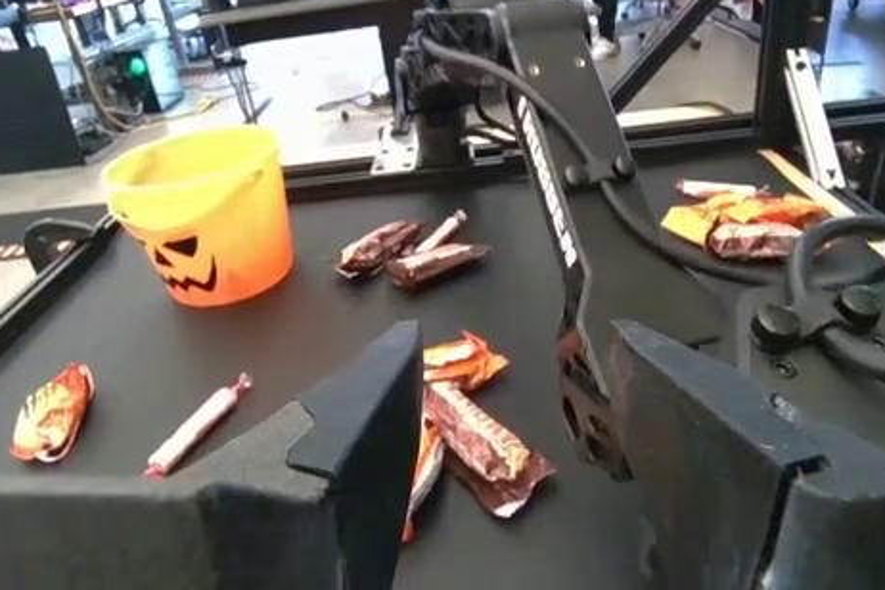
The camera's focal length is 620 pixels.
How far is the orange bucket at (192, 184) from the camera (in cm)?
47.6
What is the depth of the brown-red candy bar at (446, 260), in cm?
54.3
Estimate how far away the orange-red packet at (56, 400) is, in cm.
39.7
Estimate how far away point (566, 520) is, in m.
0.304
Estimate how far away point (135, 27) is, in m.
4.818
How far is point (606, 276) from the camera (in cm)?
26.1
